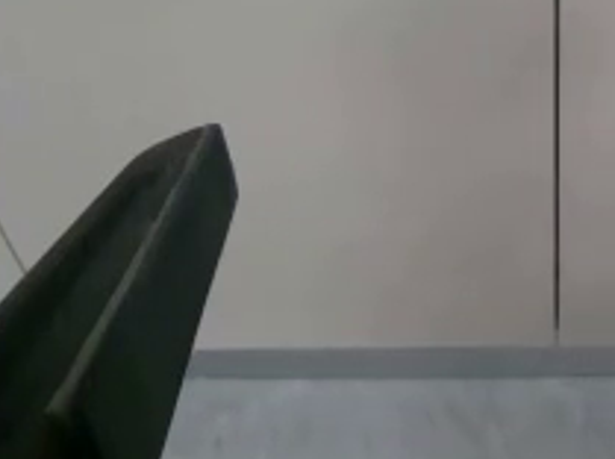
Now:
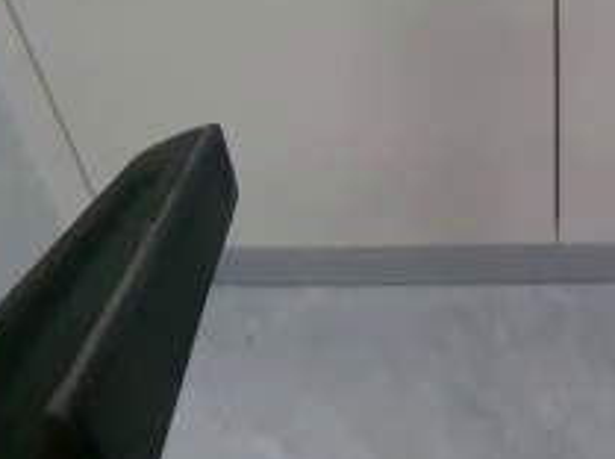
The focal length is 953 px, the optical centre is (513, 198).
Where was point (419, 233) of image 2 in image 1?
[404, 335]
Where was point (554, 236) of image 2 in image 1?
[553, 337]
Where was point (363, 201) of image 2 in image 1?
[340, 303]
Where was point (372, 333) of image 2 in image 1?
[353, 436]
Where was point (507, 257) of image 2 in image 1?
[502, 351]
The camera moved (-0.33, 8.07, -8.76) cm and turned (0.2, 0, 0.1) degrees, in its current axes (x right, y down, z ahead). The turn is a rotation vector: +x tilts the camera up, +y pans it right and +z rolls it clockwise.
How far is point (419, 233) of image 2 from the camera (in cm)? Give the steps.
Match in image 1: (404, 335)
Lens distortion: small
With the camera's turn undone = (404, 335) rotated by (-0.2, 0, -0.1) degrees = (404, 339)
Parallax in y = 339 − 233 = 106 px
Pixels from centre = 339 − 198 = 141 px
Depth = (focal length × move down − pixels from centre × move ahead) / parallax = (953 × 8.07 − 141 × (-8.76)) / 106 = (7690.71 − (-1235.16)) / 106 = 8925.87 / 106 = 84.2 cm
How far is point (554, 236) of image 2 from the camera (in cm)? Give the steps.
Match in image 1: (553, 337)
Lens distortion: small
With the camera's turn undone = (553, 337) rotated by (-0.2, 0, -0.1) degrees = (553, 340)
Parallax in y = 340 − 236 = 104 px
Pixels from centre = 340 − 198 = 142 px
Depth = (focal length × move down − pixels from centre × move ahead) / parallax = (953 × 8.07 − 142 × (-8.76)) / 104 = (7690.71 − (-1243.92)) / 104 = 8934.63 / 104 = 85.9 cm
